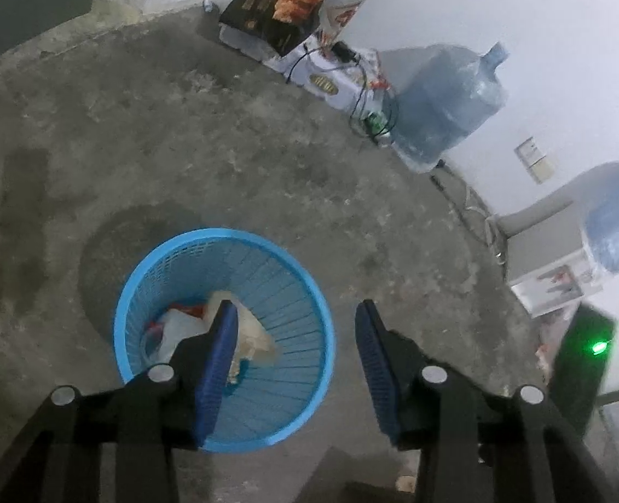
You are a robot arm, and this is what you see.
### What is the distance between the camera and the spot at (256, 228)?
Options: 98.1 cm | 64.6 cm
64.6 cm

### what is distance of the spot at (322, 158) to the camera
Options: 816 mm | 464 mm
816 mm

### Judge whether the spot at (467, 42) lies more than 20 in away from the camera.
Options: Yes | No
Yes

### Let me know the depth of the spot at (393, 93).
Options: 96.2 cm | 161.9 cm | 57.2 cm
96.2 cm

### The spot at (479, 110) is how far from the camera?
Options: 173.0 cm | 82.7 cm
82.7 cm

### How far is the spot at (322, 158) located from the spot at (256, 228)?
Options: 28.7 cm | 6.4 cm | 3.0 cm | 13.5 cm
28.7 cm

